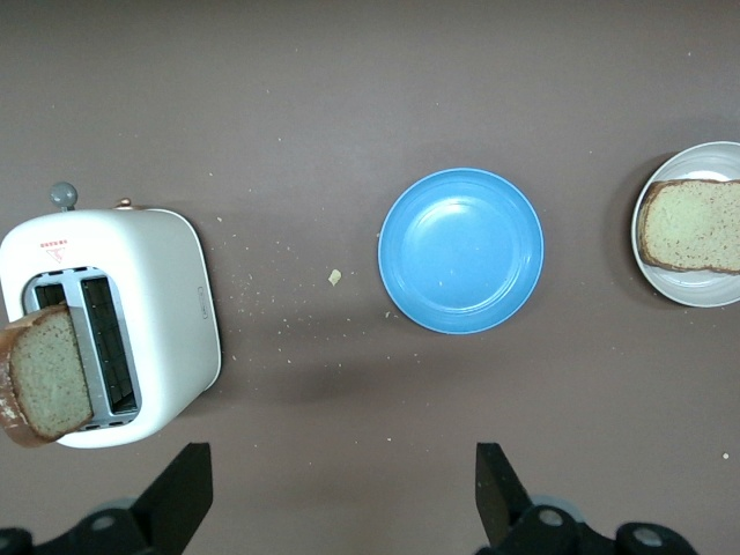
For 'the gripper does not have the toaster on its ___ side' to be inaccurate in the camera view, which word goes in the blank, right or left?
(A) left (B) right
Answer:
A
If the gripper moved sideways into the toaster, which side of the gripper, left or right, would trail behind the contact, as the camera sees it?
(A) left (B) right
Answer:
B
